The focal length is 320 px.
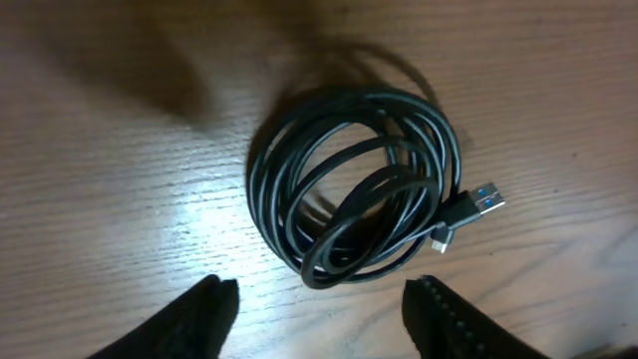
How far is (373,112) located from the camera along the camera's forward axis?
139 millimetres

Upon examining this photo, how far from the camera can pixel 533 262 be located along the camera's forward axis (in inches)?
9.61

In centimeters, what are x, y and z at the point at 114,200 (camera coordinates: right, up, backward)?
(-8.6, -0.9, -13.3)

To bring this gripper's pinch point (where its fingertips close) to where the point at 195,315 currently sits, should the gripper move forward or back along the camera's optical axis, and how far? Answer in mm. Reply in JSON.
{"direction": "back", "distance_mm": 21}

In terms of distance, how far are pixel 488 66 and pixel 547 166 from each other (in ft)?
0.29

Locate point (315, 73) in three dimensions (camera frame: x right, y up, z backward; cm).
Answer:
(-0.2, 4.5, -13.7)

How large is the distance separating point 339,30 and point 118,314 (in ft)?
0.55

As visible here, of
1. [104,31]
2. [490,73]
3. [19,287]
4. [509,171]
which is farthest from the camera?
[509,171]

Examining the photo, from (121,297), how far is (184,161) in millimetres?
76

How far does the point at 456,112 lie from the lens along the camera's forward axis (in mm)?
167

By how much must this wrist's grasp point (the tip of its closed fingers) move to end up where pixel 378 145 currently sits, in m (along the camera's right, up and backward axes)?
(0.025, 0.049, -0.044)

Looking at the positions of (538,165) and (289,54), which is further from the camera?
(538,165)

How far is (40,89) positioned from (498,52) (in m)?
0.20

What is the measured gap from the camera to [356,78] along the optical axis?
0.471ft

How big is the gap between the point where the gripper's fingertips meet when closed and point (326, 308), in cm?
11.0

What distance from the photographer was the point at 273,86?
0.13 meters

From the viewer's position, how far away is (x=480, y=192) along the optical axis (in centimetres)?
15.8

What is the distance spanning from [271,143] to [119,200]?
0.07 metres

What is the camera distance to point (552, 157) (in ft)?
0.67

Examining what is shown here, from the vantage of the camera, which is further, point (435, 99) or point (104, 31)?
point (435, 99)

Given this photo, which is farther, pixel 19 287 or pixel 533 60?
pixel 533 60

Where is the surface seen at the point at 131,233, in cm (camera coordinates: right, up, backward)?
(-8.3, -2.4, -14.1)

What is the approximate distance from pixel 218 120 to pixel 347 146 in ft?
0.20

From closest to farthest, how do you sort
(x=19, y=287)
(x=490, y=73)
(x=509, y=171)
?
(x=19, y=287) < (x=490, y=73) < (x=509, y=171)

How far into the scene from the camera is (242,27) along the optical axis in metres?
0.12

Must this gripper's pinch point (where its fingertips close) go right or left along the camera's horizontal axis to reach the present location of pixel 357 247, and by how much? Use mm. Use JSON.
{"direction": "right", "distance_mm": 20}

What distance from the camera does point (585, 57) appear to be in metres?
0.18
